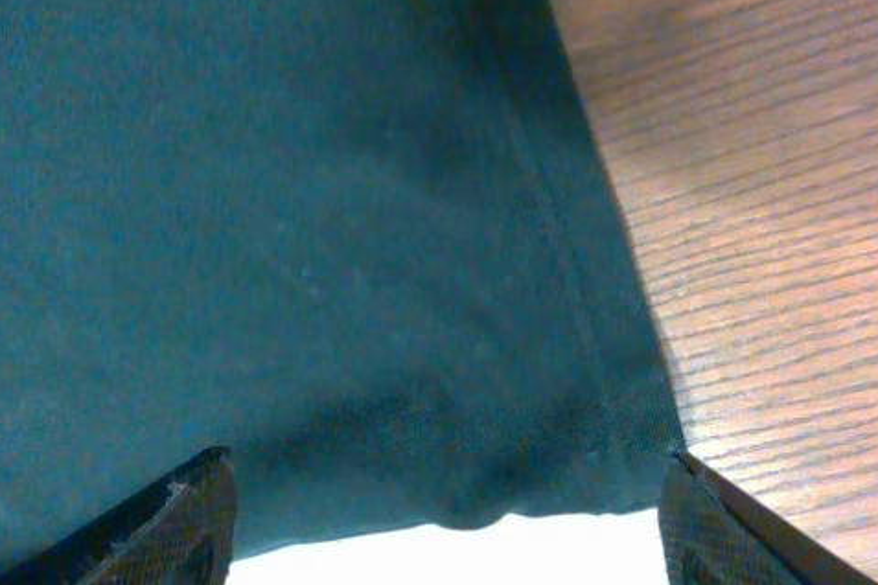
Estimate how much forward motion is left before the fingertips draw even with the black fabric at pixel 243,227.
1: 8.6 cm
2: 18.0 cm
Answer: 1
What's the lateral misalignment of the black fabric at pixel 243,227 relative to the jaws?
1: 5.8 cm to the left
2: 5.8 cm to the right
Answer: 1
